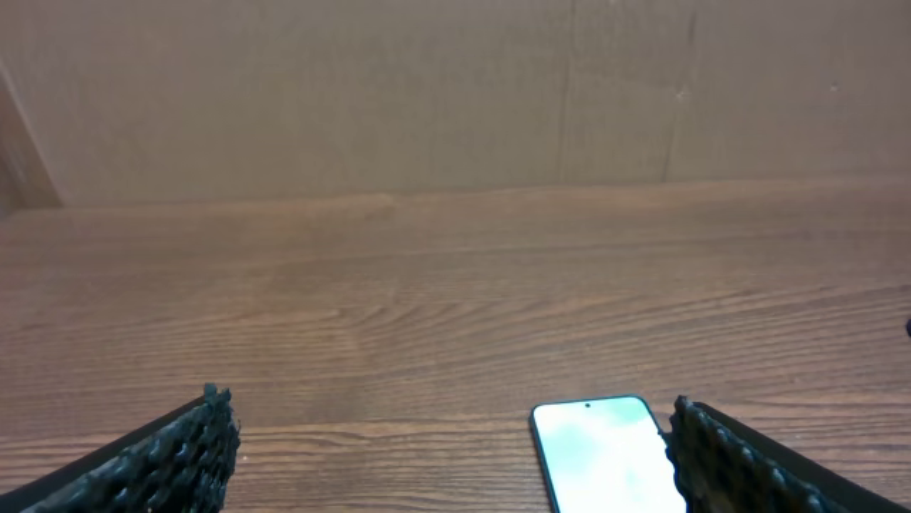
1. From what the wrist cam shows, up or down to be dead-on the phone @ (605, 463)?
Down.
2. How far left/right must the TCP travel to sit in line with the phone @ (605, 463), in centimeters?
Right by 9 cm.
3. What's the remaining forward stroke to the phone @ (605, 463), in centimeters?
~11 cm.
